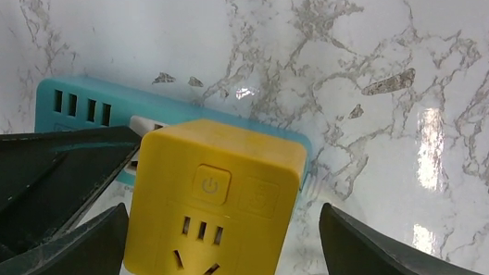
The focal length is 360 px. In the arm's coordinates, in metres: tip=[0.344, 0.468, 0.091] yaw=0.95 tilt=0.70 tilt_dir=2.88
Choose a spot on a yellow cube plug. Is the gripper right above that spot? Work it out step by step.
Yellow cube plug: pixel (215, 210)
Spot straight below the gripper: (222, 215)
Offset right in the picture: about 0.003 m
Offset up in the picture: about 0.008 m
Picture right, in the arm's axes = (cos(yaw), sin(yaw)) = (cos(0.95), sin(0.95)) = (0.582, 0.813)
Picture up, in the arm's axes = (-sin(yaw), cos(yaw)) = (-0.813, 0.582)
Move = offset right * picture right + offset up * picture up = 0.003 * (0.582, 0.813) + 0.008 * (-0.813, 0.582) = (-0.005, 0.007) m
Target = tip + move = (0.344, 0.468) + (-0.005, 0.007) = (0.339, 0.475) m
Distance to move = sqrt((-0.005)^2 + 0.007^2) = 0.009 m
Lined up (within 0.02 m)? 0.009 < 0.02, so yes
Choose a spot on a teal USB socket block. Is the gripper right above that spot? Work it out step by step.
Teal USB socket block: pixel (85, 108)
Spot straight below the gripper: (222, 215)
Offset right in the picture: about -0.091 m
Offset up in the picture: about 0.039 m
Picture right, in the arm's axes = (cos(yaw), sin(yaw)) = (cos(0.95), sin(0.95)) = (0.582, 0.813)
Picture up, in the arm's axes = (-sin(yaw), cos(yaw)) = (-0.813, 0.582)
Move = offset right * picture right + offset up * picture up = -0.091 * (0.582, 0.813) + 0.039 * (-0.813, 0.582) = (-0.085, -0.051) m
Target = tip + move = (0.344, 0.468) + (-0.085, -0.051) = (0.259, 0.417) m
Distance to move = sqrt((-0.085)^2 + (-0.051)^2) = 0.099 m
Lined up (within 0.02 m)? 0.099 >= 0.02, so no
